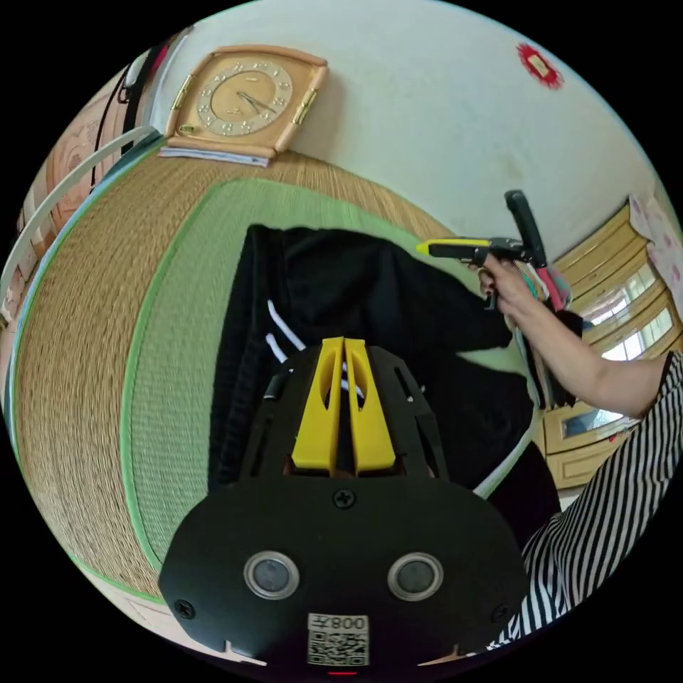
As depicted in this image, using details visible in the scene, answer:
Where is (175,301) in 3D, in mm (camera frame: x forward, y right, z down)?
(152, -170, -46)

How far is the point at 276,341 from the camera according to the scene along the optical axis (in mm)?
180

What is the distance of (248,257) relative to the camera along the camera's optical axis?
0.201 meters

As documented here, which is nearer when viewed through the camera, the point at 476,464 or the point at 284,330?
the point at 284,330

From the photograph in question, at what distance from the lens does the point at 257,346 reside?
0.170 meters

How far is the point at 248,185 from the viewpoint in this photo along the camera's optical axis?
26.1 cm

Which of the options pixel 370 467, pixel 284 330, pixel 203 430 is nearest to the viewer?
pixel 370 467

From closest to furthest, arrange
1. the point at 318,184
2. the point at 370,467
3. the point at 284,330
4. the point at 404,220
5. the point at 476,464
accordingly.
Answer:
the point at 370,467 → the point at 284,330 → the point at 476,464 → the point at 318,184 → the point at 404,220

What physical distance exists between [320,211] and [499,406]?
1.774 feet

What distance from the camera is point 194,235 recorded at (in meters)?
0.184

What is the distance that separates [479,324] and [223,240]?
21.15 inches

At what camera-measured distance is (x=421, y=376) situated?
0.255m

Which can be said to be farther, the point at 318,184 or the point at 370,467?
the point at 318,184

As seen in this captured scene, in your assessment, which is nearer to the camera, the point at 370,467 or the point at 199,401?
the point at 370,467

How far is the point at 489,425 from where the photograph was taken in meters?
0.309

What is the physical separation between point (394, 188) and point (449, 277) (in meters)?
0.384

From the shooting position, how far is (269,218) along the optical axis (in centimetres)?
25.2

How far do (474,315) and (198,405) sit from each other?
21.30 inches

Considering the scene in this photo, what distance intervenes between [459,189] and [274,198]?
2.230 ft

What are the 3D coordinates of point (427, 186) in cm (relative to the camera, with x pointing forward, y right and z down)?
(52.5, 28.1, -56.0)

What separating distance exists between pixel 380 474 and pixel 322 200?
0.439m

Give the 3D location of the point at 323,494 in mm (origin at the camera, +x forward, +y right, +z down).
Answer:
(48, -6, 41)

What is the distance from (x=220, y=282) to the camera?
0.603ft
